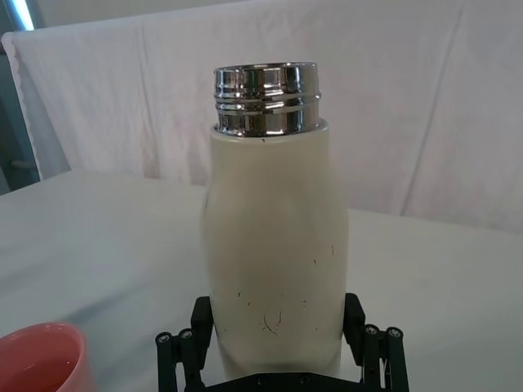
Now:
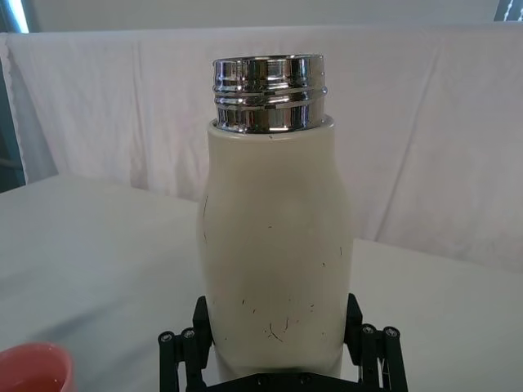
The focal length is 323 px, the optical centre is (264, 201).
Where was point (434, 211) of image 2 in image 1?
[463, 180]
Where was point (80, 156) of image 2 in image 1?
[91, 151]
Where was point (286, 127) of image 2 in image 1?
moved
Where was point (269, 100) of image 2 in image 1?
moved
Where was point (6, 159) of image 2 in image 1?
[20, 160]
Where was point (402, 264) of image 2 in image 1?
[432, 237]
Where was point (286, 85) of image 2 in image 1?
moved
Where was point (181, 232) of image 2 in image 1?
[195, 217]
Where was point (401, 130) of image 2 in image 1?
[424, 94]
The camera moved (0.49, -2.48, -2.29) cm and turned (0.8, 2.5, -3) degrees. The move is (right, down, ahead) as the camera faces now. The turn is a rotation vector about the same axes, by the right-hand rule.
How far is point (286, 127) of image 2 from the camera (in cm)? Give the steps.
Same point in image 1: it moved, so can't triangulate
Depth ≈ 10.9 cm
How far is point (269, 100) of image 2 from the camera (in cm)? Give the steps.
Same point in image 1: it moved, so can't triangulate
Depth ≈ 10.6 cm
